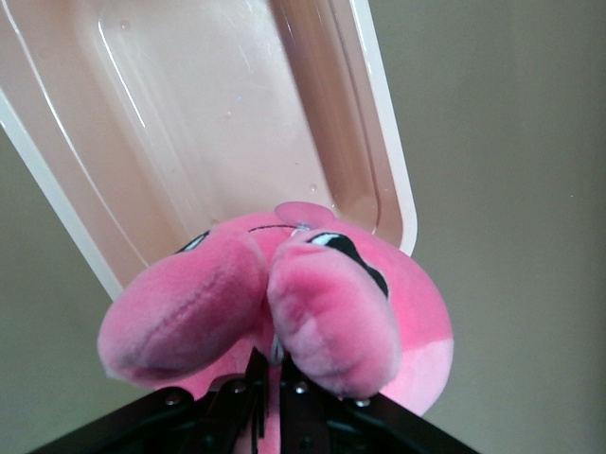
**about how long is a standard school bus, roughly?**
a full-size school bus is usually around 11 to 12 metres long.

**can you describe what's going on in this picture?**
a black gripper is at the bottom of the view, holding or touching a pink plush toy with a face. behind it is a pale, shallow container with rounded corners, on a plain greenish-grey surface.

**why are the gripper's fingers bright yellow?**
they aren't yellow, the gripper's fingers are black.

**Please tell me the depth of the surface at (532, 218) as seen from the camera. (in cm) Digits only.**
45.9

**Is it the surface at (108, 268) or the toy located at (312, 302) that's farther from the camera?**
surface at (108, 268)

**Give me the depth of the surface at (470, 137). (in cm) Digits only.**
41.1

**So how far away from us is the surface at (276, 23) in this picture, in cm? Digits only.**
34.6

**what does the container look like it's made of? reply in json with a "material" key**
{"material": "plastic"}

